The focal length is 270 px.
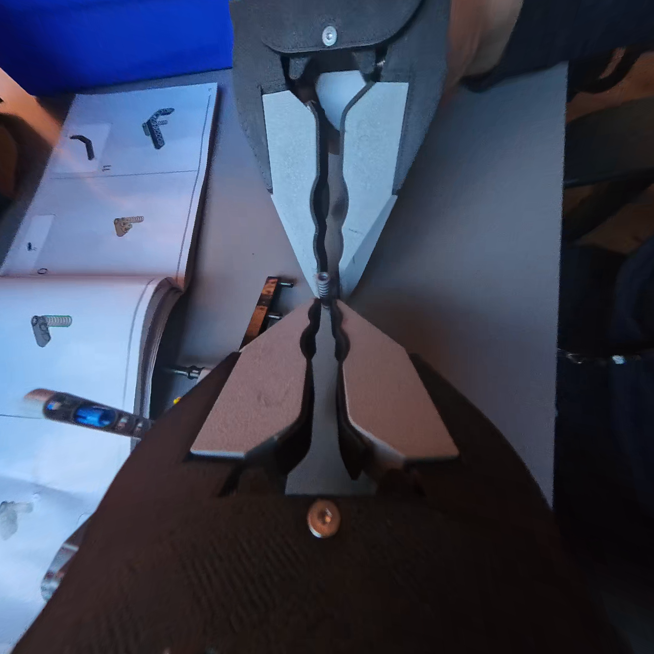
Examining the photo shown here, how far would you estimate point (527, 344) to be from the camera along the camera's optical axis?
0.157 metres

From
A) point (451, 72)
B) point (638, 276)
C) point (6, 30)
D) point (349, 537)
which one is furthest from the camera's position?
point (638, 276)

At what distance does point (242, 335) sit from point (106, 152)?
0.197 metres

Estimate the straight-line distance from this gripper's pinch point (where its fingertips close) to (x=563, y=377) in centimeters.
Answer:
30.5

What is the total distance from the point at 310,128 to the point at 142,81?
24.2cm

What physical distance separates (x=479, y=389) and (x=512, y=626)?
4.98 inches

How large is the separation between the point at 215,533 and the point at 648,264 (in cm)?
39.2

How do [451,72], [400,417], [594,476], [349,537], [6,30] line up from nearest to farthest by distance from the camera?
[349,537] < [400,417] < [451,72] < [6,30] < [594,476]

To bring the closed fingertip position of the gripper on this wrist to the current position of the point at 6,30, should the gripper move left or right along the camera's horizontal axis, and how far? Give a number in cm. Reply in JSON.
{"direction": "left", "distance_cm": 23.7}

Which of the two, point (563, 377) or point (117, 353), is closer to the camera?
point (117, 353)

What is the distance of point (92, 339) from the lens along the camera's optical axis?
0.140 meters

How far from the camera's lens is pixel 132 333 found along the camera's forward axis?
0.140 metres

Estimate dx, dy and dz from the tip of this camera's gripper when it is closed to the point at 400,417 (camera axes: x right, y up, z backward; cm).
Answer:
(2.0, -3.9, 7.9)

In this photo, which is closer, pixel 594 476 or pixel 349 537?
pixel 349 537

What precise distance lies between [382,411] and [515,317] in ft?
0.440

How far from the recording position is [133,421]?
97 mm

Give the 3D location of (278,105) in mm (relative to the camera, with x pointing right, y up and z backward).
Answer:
(-22, 100, -124)

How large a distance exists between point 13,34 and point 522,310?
16.25 inches

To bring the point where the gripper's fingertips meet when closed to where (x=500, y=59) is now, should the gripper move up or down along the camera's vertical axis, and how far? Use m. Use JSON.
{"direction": "up", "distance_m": 0.187}

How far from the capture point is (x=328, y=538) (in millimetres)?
48

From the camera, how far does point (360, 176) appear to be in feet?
0.417

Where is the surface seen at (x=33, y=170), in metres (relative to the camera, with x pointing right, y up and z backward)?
(-0.231, 0.123, -0.216)

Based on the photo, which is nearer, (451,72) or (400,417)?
(400,417)

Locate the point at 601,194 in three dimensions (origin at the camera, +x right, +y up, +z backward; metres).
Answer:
(0.394, 0.190, -0.394)

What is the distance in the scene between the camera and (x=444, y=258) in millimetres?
178

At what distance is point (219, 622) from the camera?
39 millimetres

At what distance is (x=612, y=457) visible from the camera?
269 millimetres
